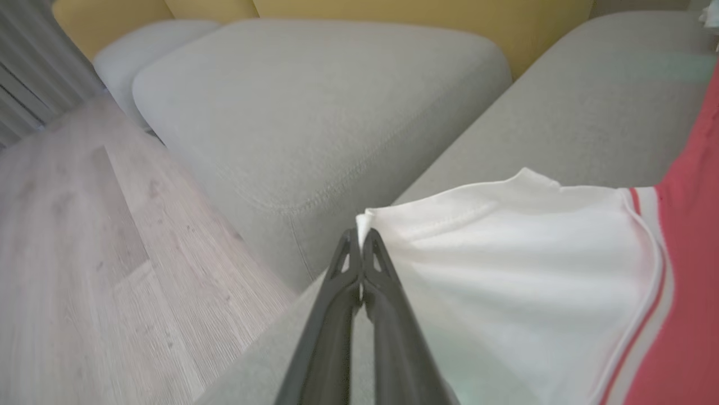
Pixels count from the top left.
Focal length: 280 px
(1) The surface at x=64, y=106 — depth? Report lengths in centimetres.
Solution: Approximately 219.6 centimetres.
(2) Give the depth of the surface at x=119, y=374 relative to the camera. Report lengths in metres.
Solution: Approximately 0.607 metres.
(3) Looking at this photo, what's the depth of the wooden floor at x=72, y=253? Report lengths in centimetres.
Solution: Approximately 93.3 centimetres.
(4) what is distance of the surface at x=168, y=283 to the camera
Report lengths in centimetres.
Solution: Approximately 74.6 centimetres.
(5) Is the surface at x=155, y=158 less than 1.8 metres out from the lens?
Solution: Yes.
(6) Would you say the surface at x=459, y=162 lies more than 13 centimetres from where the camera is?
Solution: Yes.
